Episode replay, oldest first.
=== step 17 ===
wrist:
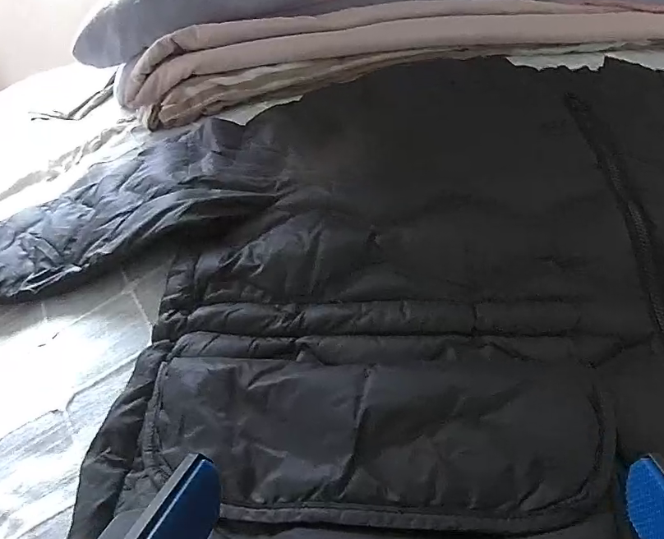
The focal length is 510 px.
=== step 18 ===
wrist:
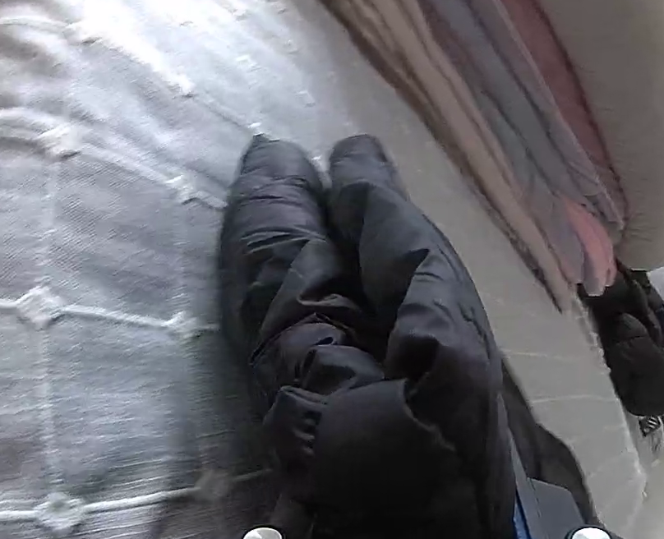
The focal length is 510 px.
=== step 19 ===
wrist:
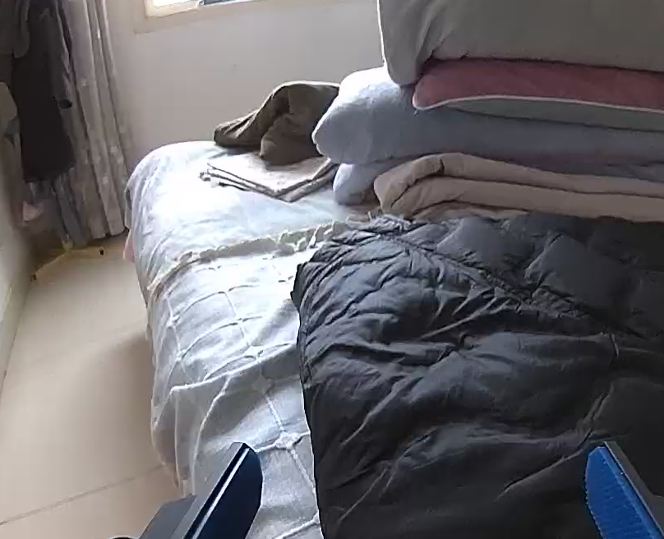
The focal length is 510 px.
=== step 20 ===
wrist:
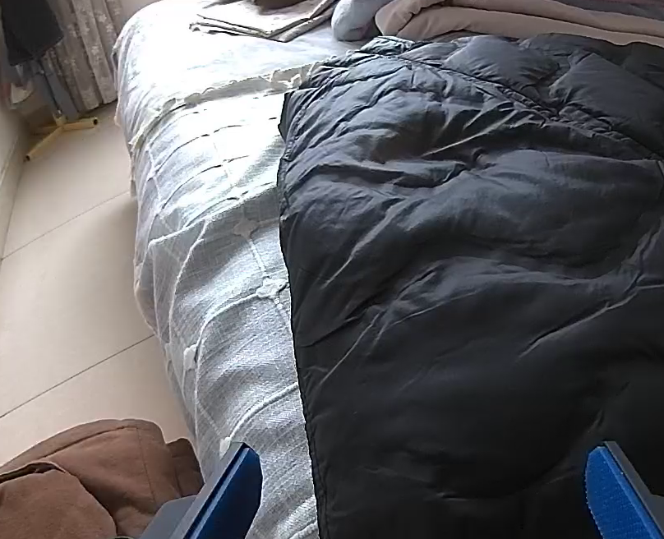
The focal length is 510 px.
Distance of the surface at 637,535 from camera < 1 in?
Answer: No
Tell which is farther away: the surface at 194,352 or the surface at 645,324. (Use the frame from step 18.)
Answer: surface at 645,324
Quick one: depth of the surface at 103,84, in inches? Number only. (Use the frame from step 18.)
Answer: 9.0
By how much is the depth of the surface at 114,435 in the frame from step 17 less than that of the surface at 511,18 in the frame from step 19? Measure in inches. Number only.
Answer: 11.6
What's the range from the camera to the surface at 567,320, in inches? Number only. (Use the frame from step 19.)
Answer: 10.1
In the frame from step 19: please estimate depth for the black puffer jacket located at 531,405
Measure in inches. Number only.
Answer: 8.2
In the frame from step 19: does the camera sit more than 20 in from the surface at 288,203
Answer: Yes
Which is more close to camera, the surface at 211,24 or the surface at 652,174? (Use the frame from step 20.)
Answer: surface at 652,174
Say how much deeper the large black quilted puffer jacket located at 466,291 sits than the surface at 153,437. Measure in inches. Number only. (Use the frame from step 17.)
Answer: 1.5
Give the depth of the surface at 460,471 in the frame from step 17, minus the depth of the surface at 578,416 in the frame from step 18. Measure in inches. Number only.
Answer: -24.7
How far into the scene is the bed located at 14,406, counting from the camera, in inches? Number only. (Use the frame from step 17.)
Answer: 11.4
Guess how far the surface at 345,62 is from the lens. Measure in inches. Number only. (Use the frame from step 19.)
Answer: 94.1
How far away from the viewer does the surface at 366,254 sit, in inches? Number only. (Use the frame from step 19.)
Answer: 15.0
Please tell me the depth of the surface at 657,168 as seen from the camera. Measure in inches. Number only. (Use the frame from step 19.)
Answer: 24.3
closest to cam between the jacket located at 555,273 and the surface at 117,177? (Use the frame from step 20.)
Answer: jacket located at 555,273
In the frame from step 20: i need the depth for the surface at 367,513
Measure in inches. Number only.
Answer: 5.6
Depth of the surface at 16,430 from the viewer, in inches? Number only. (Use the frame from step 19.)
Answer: 42.6
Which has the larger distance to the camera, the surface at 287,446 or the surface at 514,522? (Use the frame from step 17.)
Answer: surface at 287,446
